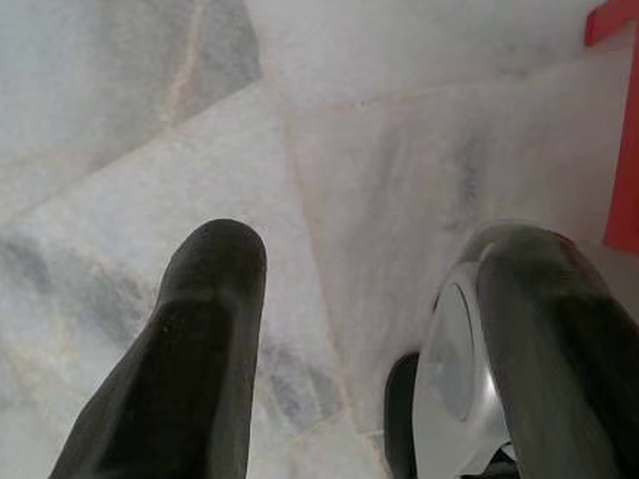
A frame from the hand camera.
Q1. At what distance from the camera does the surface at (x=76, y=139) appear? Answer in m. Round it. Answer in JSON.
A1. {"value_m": 0.61}

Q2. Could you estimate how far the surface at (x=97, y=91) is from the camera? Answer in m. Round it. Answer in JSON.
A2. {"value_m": 0.62}

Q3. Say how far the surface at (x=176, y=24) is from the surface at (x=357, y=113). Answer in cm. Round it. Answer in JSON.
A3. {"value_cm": 22}

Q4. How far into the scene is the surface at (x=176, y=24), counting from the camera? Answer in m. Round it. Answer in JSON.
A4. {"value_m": 0.62}

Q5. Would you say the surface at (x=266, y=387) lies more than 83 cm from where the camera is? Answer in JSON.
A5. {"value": false}

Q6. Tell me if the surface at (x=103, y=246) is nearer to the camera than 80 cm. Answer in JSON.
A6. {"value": true}

